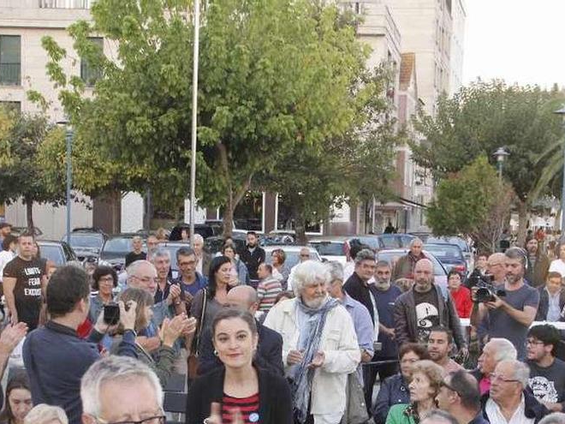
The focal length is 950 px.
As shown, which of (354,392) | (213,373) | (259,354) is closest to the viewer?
(213,373)

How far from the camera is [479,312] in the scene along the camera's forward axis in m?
8.86

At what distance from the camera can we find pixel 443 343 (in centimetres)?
717

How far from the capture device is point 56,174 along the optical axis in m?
35.5

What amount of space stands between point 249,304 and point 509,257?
9.84ft

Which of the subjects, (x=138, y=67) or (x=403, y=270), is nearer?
(x=403, y=270)

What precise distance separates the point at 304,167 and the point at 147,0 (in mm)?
12671

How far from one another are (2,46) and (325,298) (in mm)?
41948

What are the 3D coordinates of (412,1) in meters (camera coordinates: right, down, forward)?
(9.05, -14.70, 66.64)

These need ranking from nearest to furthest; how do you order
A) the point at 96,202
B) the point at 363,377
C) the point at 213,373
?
the point at 213,373 → the point at 363,377 → the point at 96,202

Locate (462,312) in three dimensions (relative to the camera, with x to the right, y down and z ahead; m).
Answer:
(2.10, 1.17, 11.17)

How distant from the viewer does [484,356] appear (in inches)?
261

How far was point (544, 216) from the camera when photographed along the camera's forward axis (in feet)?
213

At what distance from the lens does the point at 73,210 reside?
147 feet

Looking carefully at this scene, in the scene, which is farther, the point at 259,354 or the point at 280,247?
the point at 280,247

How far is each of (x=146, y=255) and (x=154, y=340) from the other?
8.01 meters

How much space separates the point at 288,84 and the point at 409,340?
13.7m

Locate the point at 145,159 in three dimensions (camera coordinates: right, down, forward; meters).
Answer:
(-3.18, -1.21, 21.91)

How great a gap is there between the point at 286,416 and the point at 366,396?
4.76 m

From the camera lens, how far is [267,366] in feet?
18.0

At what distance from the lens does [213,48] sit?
20.5 metres

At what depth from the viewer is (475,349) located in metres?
9.71

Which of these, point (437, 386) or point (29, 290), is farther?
point (29, 290)
